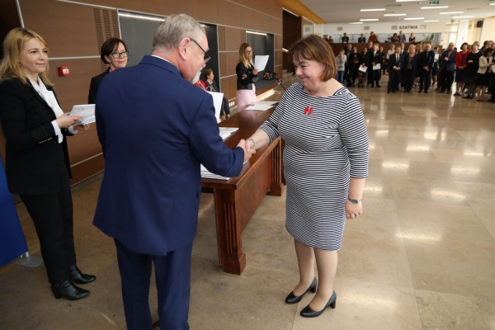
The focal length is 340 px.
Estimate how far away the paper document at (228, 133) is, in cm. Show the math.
Edges: (219, 129), (238, 129)
Physical span ≈ 15.5 cm
Span in pixels = 238 − 219 = 19 px
Depth = focal length × physical span / span in pixels = 340 × 15.5 / 19 = 277.4 cm
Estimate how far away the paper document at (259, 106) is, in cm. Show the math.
Edges: (245, 108), (277, 102)
Physical span ≈ 39.1 cm
Span in pixels = √((277 − 245)² + (108 − 102)²) = 33 px
Depth = focal length × physical span / span in pixels = 340 × 39.1 / 33 = 402.8 cm
